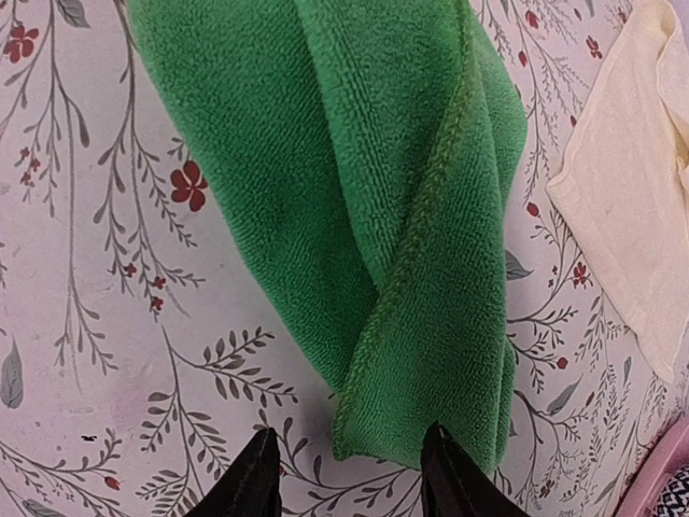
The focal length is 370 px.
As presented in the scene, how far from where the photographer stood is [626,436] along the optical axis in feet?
0.69

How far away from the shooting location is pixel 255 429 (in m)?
0.11

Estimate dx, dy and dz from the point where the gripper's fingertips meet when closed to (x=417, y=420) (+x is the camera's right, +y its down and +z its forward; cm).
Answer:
(2.3, 0.3, 2.1)

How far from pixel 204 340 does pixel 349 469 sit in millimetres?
76

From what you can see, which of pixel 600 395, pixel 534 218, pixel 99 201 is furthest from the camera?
pixel 600 395

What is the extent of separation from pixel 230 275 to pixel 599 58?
0.24 metres

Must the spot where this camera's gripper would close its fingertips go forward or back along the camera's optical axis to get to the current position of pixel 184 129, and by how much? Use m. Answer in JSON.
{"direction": "back", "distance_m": 0.021}

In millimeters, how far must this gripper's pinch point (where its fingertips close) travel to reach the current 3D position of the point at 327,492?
53

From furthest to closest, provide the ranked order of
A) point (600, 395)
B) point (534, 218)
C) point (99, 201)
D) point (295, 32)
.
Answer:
point (600, 395) → point (534, 218) → point (99, 201) → point (295, 32)

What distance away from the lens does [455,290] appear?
0.10 meters

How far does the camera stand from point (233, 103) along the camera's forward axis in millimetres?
74

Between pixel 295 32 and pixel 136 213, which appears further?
pixel 136 213

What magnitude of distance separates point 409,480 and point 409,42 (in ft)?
0.54

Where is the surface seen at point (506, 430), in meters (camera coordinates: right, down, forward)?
(0.071, 0.077, 0.140)

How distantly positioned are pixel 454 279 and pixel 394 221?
2.4 cm

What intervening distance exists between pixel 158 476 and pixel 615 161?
267 mm

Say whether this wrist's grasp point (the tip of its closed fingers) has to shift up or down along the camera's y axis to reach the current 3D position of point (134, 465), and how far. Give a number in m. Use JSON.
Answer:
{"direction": "down", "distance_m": 0.022}

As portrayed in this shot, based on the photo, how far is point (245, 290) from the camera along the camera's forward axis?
0.11m

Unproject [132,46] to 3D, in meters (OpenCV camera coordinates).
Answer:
(-0.070, -0.068, 0.092)

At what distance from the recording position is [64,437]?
0.09m

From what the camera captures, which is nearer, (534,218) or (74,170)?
(74,170)

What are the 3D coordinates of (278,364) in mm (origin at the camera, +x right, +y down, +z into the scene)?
(-22, 36, 116)

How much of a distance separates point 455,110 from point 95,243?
11.2 centimetres

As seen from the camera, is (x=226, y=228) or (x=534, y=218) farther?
(x=534, y=218)

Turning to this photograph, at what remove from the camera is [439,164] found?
92 mm

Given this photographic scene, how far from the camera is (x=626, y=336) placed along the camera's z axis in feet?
0.62

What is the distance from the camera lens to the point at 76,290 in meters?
0.09
